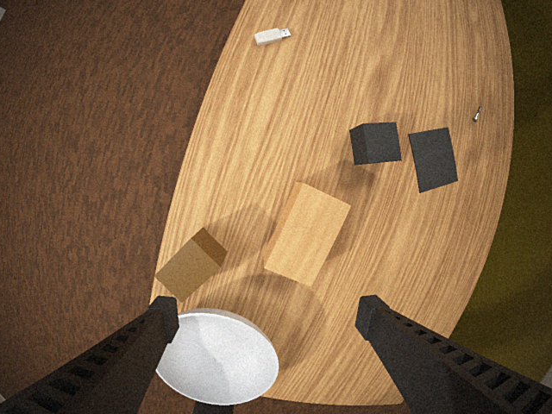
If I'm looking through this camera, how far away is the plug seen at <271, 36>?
Approx. 24.5 cm.
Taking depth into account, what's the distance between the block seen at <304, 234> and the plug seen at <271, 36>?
Approx. 23.1 cm.
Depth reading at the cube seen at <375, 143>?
Approx. 23.7 cm.
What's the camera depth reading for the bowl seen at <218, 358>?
Approx. 29.8 cm.
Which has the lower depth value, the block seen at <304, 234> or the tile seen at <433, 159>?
The block.
